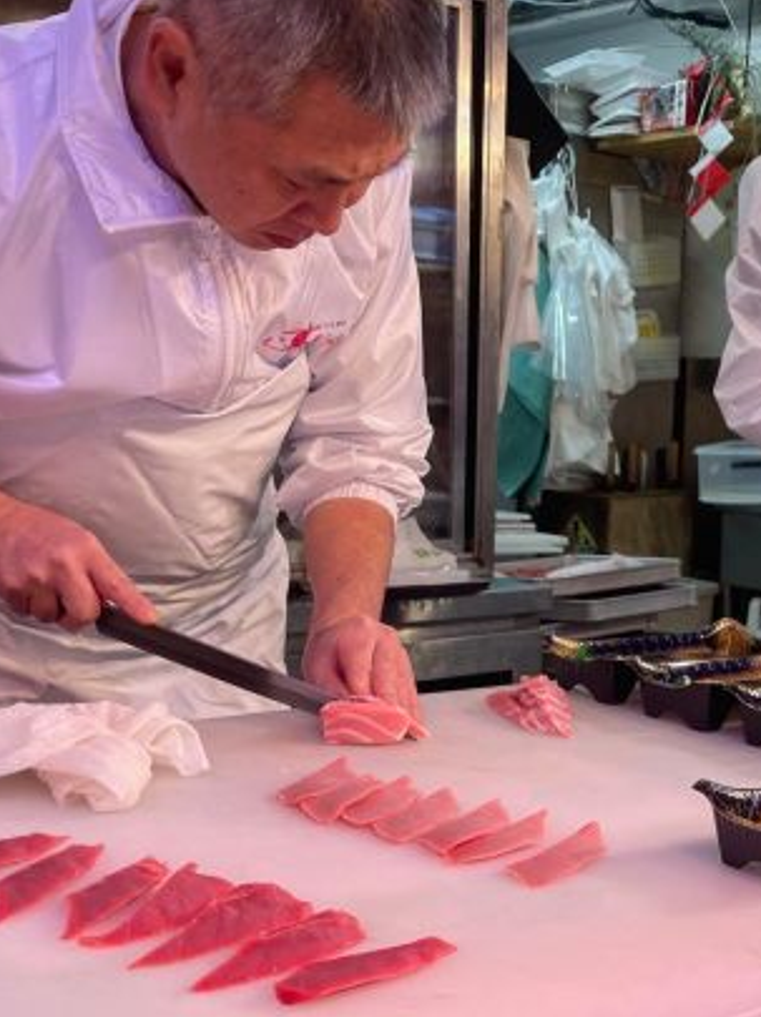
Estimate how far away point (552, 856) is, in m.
1.261
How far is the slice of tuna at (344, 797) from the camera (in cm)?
138.7
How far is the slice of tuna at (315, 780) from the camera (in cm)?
143.8
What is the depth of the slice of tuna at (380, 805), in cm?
137.2
